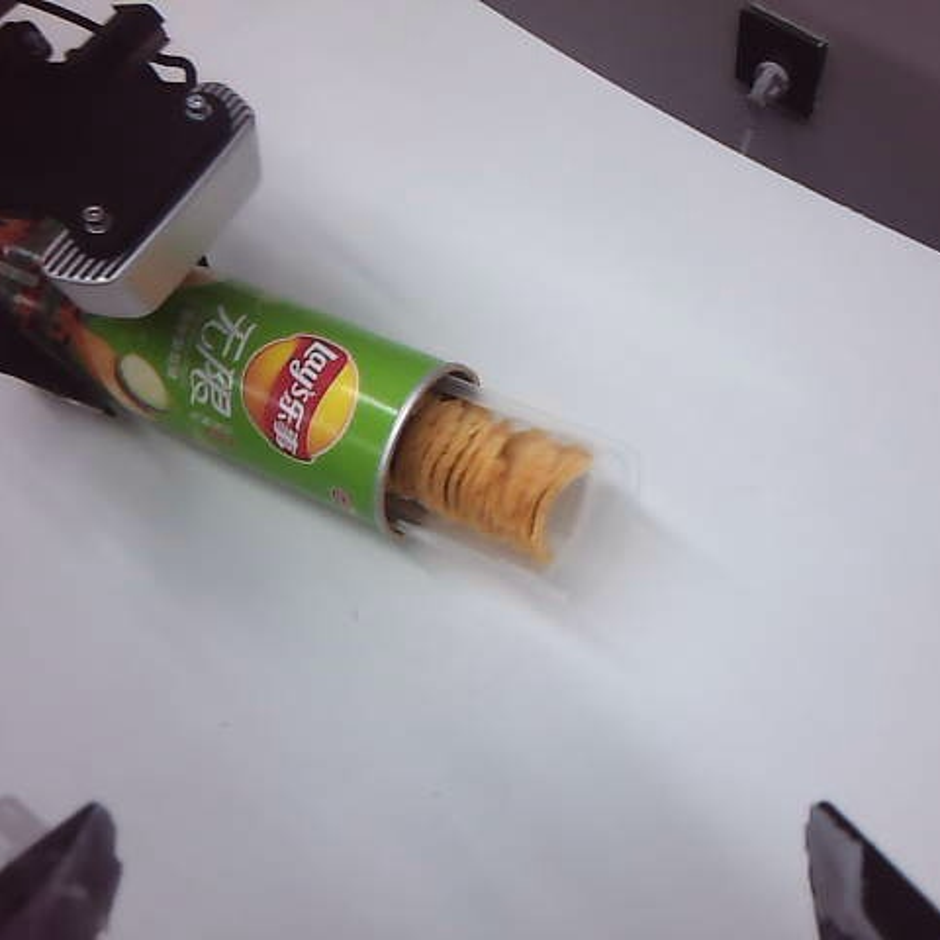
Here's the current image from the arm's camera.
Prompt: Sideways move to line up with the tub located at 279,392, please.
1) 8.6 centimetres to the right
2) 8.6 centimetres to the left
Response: 2

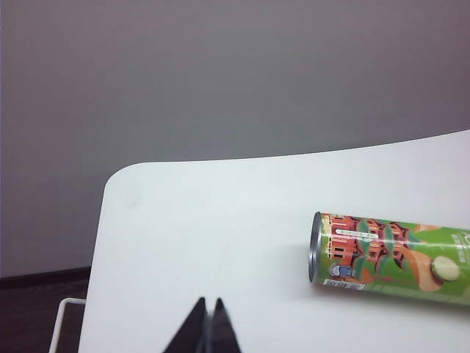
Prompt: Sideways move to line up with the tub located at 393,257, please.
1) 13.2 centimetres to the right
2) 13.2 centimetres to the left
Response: 1

